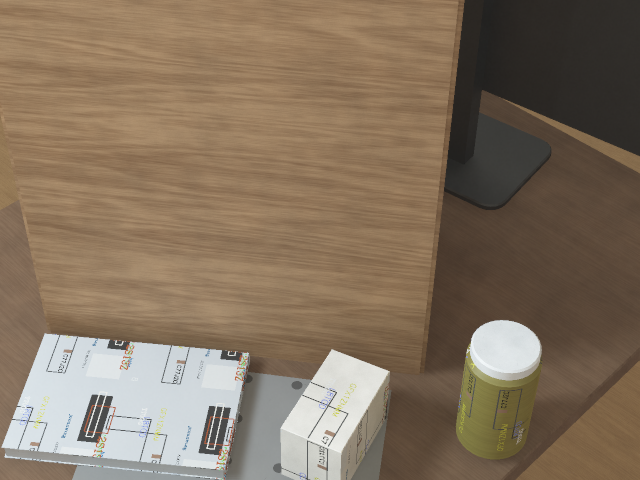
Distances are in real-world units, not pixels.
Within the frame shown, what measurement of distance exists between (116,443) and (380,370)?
0.291 meters

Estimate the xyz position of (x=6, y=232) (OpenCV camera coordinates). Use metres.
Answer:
(-0.402, -0.010, 1.519)

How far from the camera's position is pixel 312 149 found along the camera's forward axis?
3.767 feet

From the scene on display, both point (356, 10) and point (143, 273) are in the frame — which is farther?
point (143, 273)

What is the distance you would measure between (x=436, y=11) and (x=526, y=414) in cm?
44.4

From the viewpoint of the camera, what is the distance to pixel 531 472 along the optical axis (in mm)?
2377

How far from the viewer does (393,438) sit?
1.289 metres

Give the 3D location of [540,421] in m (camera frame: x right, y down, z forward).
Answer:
(0.243, 0.200, 1.308)

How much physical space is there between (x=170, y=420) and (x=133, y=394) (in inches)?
2.22

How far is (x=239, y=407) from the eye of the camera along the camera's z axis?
1.315 meters

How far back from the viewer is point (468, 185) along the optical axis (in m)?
1.580

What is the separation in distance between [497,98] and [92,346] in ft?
2.378

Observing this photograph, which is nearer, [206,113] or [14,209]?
[206,113]

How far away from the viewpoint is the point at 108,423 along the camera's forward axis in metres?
1.276

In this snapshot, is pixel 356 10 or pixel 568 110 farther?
pixel 568 110

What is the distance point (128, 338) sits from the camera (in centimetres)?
138.3

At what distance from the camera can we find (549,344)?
1.390 meters
